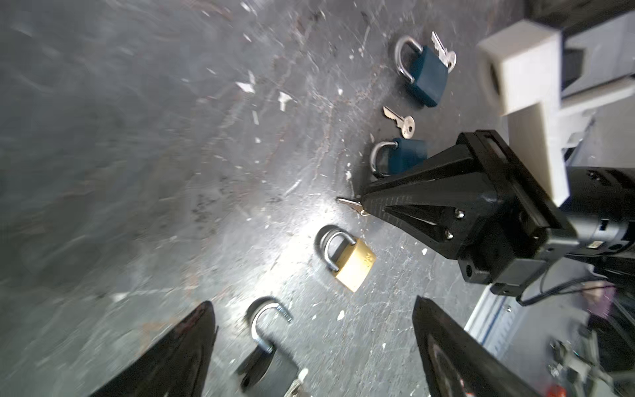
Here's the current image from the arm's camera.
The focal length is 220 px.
- Please tell me whether point [244, 288] or point [538, 62] is farther from the camera. Return JSON.
- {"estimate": "point [244, 288]"}
- For the log: distance between point [230, 319] and point [275, 95] (centimeters)? Return JSON.
- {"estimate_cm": 14.0}
- Where along the depth axis is point [306, 356], counting from the camera (centimeters)? Return JSON.
- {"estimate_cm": 17.8}
- Relative to the camera, is point [406, 56] nearer than point [230, 319]? Return JSON.
- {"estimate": false}
- What distance separates point [83, 250] from point [538, 62] (centimeters)? Return JSON.
- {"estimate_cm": 21.8}
- Depth reading at point [83, 250] (centimeters)? Return JSON.
- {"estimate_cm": 10.8}
